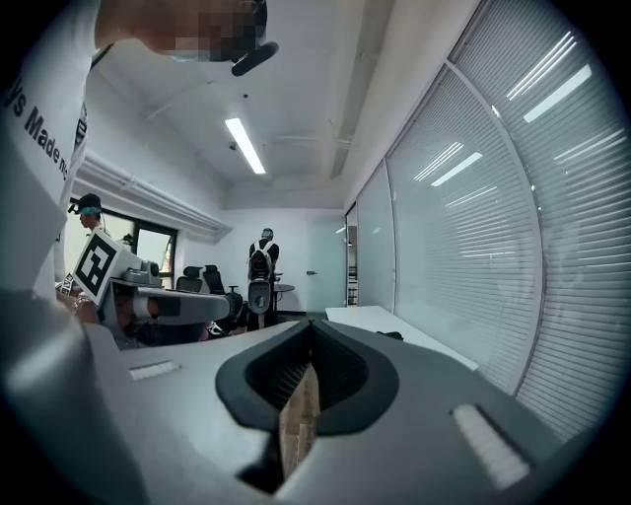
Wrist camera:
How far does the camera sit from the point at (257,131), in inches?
I'd estimate 78.7 inches.
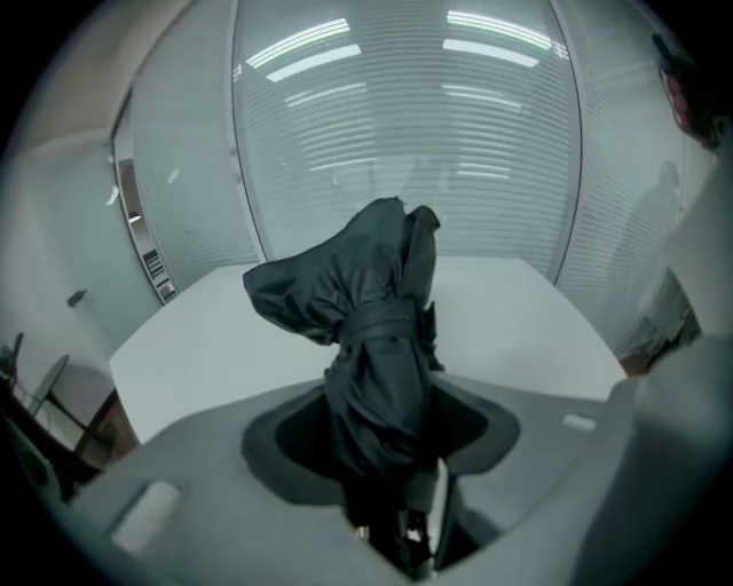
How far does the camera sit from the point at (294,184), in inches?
I'd estimate 18.1 inches.
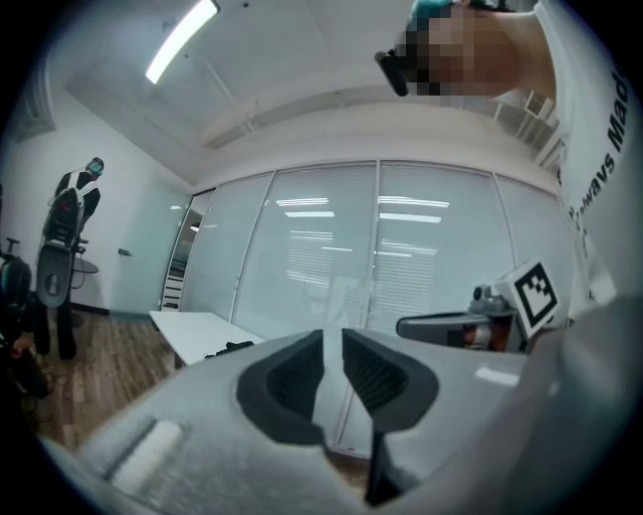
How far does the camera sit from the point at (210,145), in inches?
I'd estimate 83.6 inches.
